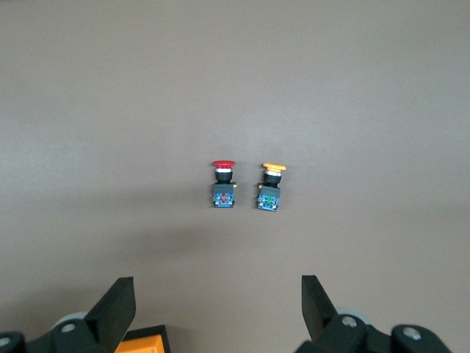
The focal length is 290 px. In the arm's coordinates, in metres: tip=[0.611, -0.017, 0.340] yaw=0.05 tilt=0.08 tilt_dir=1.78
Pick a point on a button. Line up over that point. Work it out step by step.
Button: pixel (224, 184)
Spot straight below the gripper: (231, 207)
Offset right in the image: about -0.011 m
Offset up in the image: about 0.038 m
Image right, in the arm's axes = (cos(yaw), sin(yaw)) = (cos(0.05), sin(0.05)) = (0.999, 0.050)
Image up, in the arm's axes = (-sin(yaw), cos(yaw)) = (-0.050, 0.999)
Move = offset right * image right + offset up * image up = -0.011 * (0.999, 0.050) + 0.038 * (-0.050, 0.999) = (-0.013, 0.037) m
Goal = tip + move = (0.611, -0.017) + (-0.013, 0.037) = (0.598, 0.020) m
Length of the move = sqrt((-0.013)^2 + 0.037^2) = 0.039 m
Lined up before moving (within 0.02 m)? 0.039 >= 0.02, so no
